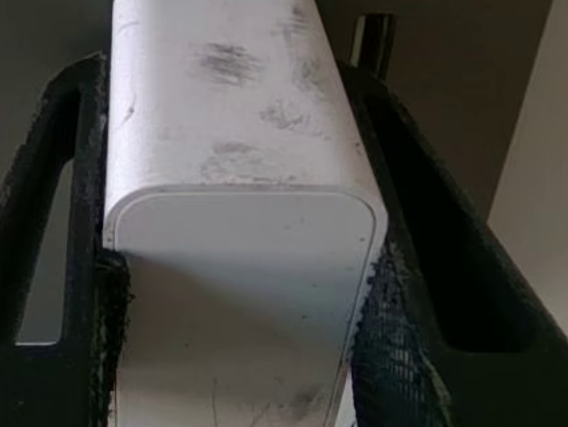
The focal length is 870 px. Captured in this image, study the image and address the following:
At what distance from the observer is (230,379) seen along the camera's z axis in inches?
4.19

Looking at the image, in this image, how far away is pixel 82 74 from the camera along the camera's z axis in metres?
0.116

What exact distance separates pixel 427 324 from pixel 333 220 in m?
0.015

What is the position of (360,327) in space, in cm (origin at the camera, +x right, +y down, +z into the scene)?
(0.8, 1.3, 10.2)

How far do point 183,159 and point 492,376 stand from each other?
0.036 m

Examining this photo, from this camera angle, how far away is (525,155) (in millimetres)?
160

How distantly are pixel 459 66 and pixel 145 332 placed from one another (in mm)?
67

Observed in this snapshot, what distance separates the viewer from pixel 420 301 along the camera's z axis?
0.087m

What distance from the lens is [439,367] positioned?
0.265 ft

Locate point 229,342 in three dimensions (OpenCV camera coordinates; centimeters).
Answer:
(-0.7, 1.5, 10.2)

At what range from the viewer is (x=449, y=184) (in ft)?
0.345

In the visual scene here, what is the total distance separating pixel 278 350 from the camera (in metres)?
0.104

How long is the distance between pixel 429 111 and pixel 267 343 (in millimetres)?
55

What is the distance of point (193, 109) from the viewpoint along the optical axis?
0.319 ft

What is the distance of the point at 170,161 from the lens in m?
0.091

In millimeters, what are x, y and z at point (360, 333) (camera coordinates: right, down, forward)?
(8, 13, 102)

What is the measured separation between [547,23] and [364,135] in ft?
0.169

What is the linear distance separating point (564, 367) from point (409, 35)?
6.4cm
